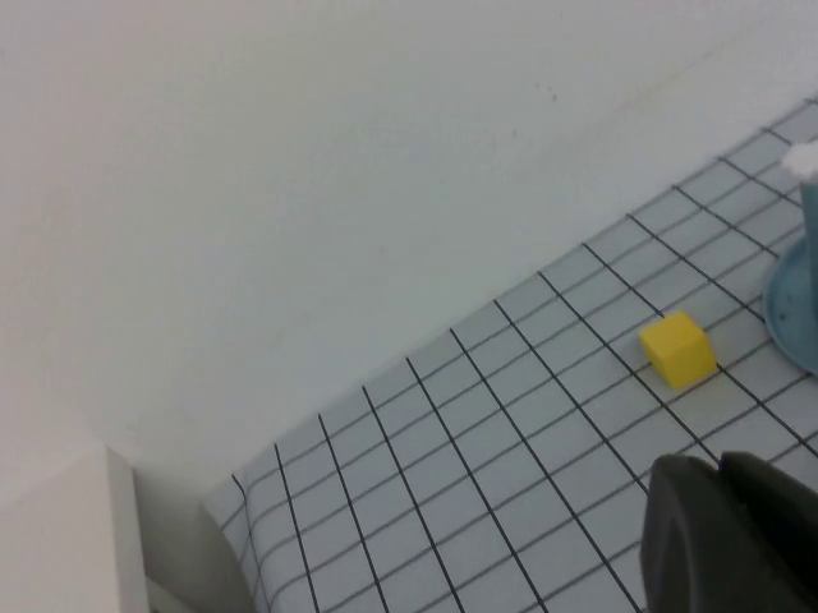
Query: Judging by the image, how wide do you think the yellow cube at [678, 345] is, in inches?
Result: ~1.7 inches
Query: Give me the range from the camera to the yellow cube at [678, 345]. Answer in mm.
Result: ~562 millimeters
